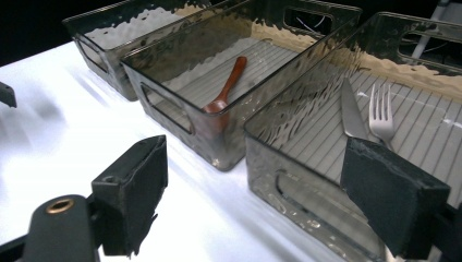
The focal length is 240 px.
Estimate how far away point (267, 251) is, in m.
0.178
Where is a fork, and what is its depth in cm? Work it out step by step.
Pixel: (380, 115)
Opposite edges: (369, 117), (392, 117)
Span in pixels = 392 - 369 = 23 px
Physical span ≈ 2.4 cm
Distance from the camera = focal length * physical span / span in pixels = 240 * 2.4 / 23 = 25.0 cm
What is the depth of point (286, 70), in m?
0.219
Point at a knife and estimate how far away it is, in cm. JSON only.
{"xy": [352, 119], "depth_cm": 26.4}
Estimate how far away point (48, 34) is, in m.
0.553
